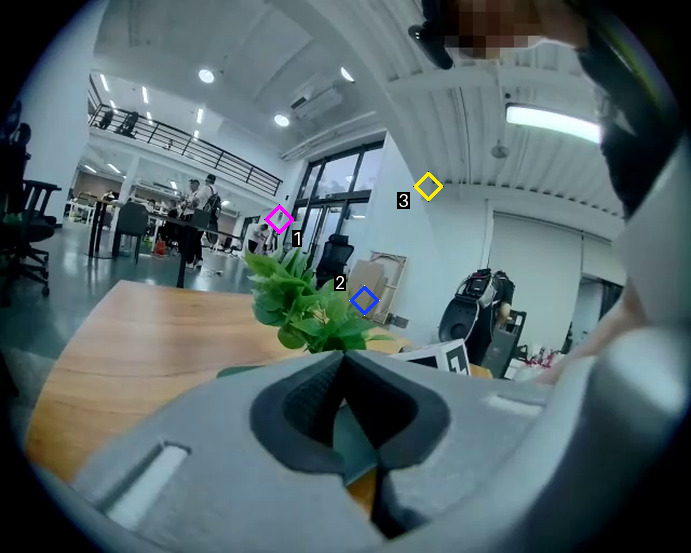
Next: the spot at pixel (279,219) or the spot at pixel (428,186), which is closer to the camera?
The spot at pixel (428,186)

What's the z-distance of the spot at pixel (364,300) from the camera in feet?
9.2 feet

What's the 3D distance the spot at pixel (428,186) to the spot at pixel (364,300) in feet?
7.3 feet

